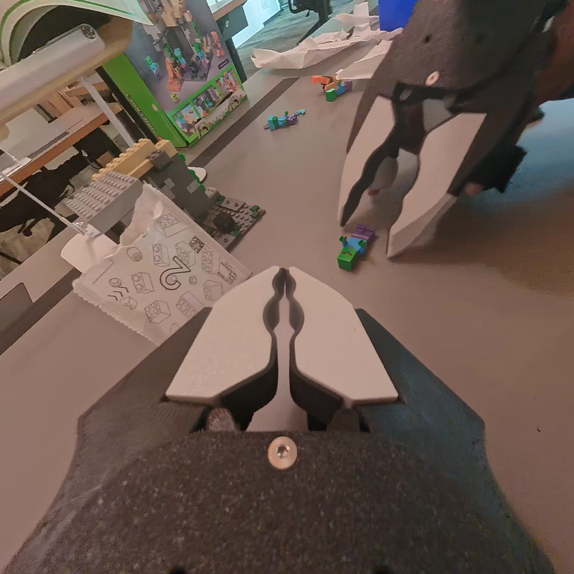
Q: Roughly how much farther back than the large numeral @ (161, 279) is the green-edged toy box @ (186, 77)? Give it in inches. Leave out the unit.
A: 9.7
Q: From where this photo was taken, how far away is the grey brick-built structure @ (174, 186)? Give it in inches. Leave out the unit.
A: 10.6
Q: What's the camera depth reading for the surface at (100, 176)? Give it in inches. Leave out the unit.
A: 8.7
